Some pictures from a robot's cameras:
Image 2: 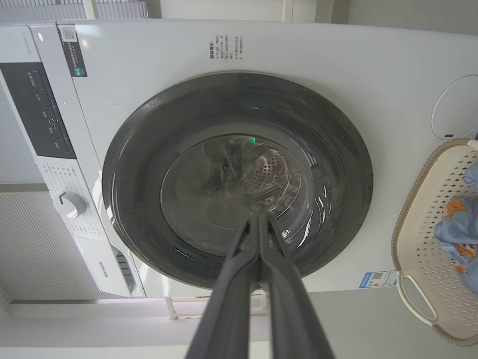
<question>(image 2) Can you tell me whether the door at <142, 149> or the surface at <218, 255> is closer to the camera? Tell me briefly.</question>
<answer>Should be the door at <142, 149>.</answer>
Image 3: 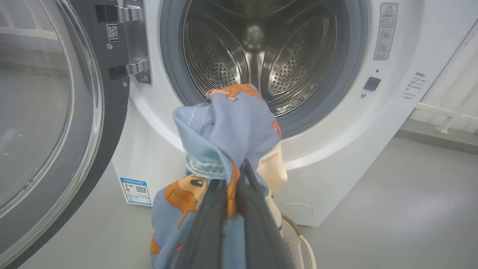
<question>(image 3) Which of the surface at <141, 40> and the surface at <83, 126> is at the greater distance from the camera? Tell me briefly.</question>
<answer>Probably the surface at <141, 40>.</answer>
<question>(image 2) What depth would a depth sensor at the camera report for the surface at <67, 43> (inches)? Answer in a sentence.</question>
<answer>That's 13.3 inches.</answer>
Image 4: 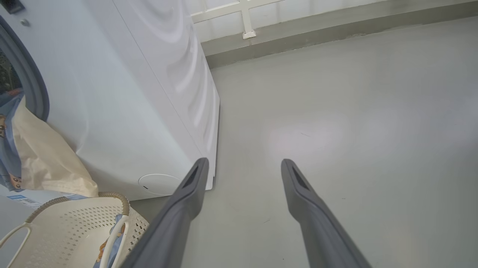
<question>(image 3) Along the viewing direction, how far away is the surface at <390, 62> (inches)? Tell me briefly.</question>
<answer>Roughly 11.6 inches.</answer>
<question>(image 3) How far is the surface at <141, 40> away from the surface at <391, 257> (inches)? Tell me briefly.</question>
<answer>Roughly 33.2 inches.</answer>
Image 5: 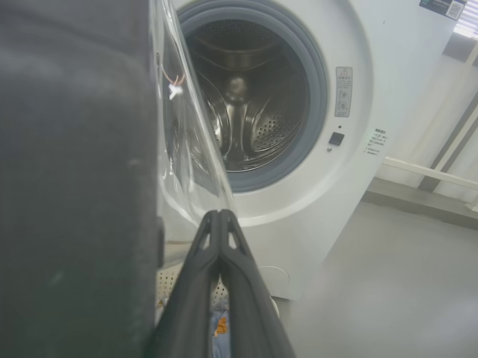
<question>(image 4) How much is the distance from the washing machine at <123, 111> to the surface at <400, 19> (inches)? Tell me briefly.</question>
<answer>Around 46.8 inches.</answer>
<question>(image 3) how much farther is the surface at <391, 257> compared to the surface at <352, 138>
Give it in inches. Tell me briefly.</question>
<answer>6.5 inches, approximately.</answer>
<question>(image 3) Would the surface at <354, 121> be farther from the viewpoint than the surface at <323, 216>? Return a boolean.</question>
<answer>False</answer>
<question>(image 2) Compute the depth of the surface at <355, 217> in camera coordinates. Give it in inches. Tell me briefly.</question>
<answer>Maybe 18.5 inches.</answer>
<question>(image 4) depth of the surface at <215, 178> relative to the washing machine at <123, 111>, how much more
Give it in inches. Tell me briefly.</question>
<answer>About 9.1 inches.</answer>
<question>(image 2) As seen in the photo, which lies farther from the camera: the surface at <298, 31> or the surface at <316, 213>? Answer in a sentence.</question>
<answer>The surface at <316, 213> is the more distant one.</answer>
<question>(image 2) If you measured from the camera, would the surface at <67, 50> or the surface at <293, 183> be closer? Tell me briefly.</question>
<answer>The surface at <67, 50>, by the look of it.</answer>
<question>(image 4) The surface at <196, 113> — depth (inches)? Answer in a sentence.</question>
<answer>The camera is 17.7 inches from the surface at <196, 113>.</answer>
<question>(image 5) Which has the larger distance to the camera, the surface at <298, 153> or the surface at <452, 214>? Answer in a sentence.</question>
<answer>That's the surface at <452, 214>.</answer>
